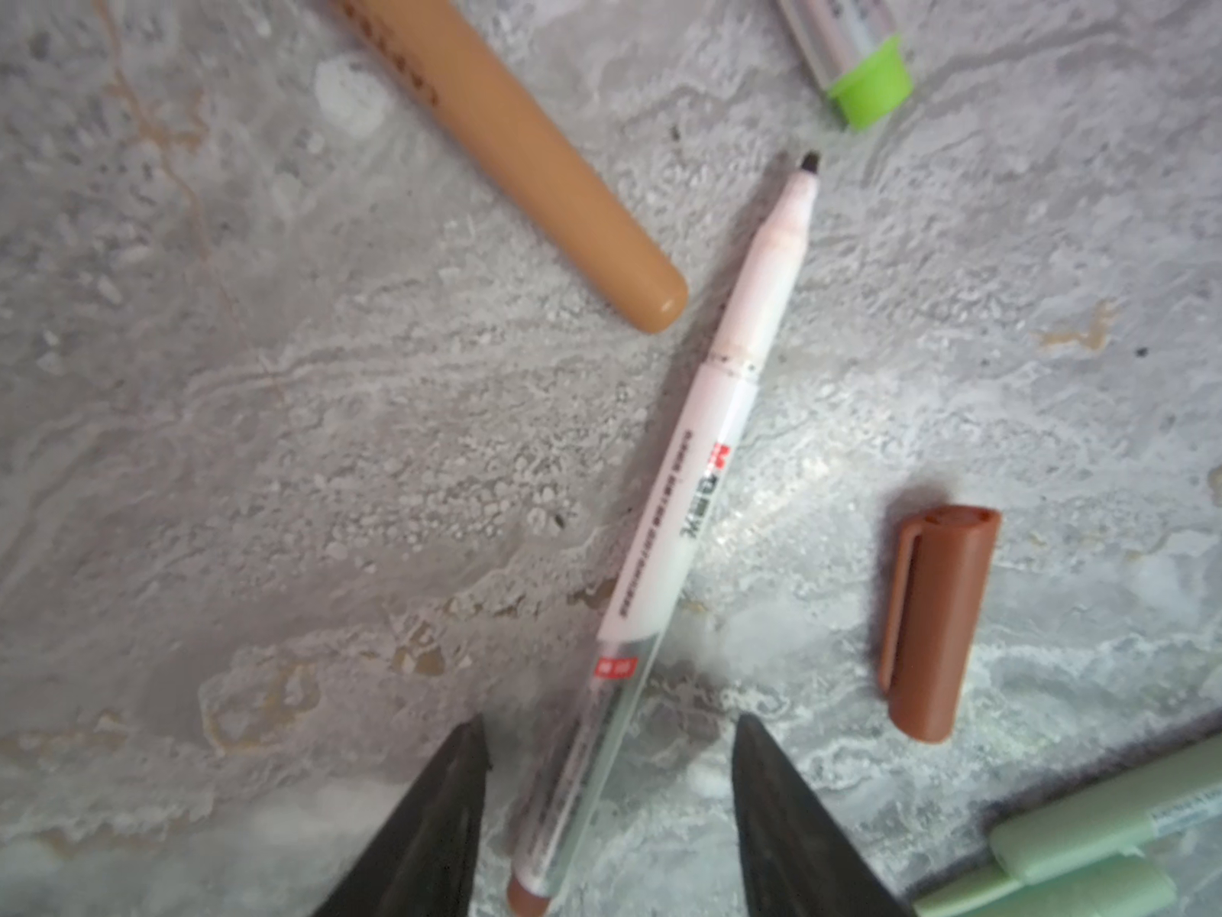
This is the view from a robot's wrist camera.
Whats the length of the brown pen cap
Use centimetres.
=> 4.2
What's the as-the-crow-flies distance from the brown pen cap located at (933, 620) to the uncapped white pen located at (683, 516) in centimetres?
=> 5.2
